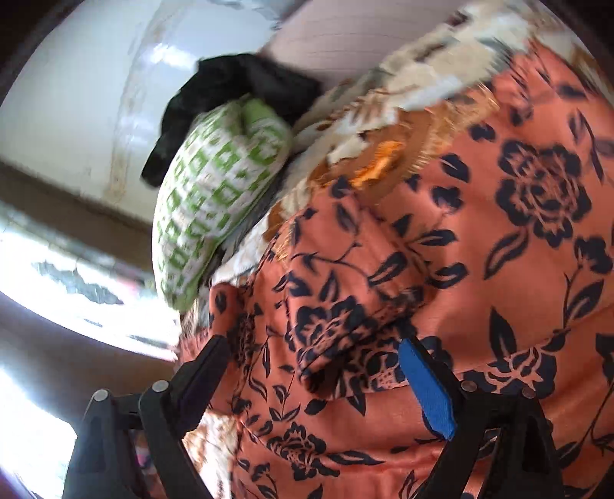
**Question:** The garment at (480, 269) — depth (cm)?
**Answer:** Approx. 9.7 cm

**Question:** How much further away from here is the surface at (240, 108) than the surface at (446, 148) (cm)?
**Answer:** Approx. 23.8 cm

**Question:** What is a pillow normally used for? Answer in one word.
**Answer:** Sleeping

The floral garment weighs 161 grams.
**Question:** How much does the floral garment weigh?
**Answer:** The floral garment weighs 161 grams.

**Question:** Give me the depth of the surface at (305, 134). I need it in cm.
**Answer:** Approx. 35.5 cm

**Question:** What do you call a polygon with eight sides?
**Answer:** An octagon

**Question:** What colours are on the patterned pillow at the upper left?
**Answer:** Green and white

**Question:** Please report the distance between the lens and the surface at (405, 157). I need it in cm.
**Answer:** Approx. 17.2 cm

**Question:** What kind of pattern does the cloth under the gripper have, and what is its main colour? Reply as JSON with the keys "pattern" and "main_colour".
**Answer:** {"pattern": "floral", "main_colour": "orange"}

